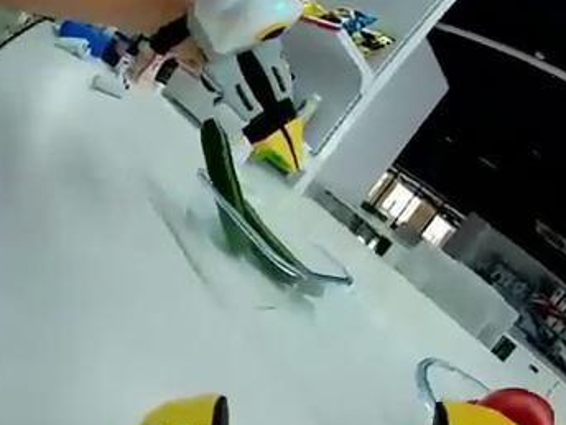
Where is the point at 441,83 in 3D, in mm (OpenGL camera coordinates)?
(1691, 1460, -3352)

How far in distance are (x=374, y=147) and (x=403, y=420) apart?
126.98 inches

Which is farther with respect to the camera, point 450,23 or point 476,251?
point 476,251

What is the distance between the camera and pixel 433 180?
210.49 inches

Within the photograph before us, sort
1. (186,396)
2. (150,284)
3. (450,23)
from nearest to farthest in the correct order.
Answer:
(186,396), (150,284), (450,23)

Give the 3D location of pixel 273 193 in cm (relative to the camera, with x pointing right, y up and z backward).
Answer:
(-2.4, 5.1, -93.1)

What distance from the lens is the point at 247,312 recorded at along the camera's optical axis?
0.302m

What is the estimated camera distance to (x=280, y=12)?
22.1 cm

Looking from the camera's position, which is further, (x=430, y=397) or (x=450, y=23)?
(x=450, y=23)

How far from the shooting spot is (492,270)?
5.339 meters

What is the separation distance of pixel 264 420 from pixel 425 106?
12.438ft

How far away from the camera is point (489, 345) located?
2.932ft

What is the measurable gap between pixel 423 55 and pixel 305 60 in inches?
85.48

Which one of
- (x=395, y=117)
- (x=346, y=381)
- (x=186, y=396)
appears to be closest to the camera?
(x=186, y=396)

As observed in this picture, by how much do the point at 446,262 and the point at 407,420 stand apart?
931 mm

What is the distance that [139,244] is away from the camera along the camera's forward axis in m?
0.285

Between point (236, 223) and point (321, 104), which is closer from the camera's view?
point (236, 223)

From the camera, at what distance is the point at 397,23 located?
1214 mm

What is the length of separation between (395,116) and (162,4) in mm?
3276

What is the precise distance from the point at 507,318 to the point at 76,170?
115.2 cm

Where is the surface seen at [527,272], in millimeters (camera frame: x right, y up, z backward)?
(4337, -1043, -5034)

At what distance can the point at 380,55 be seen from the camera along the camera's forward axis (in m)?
1.210

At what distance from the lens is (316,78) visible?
4.361 feet
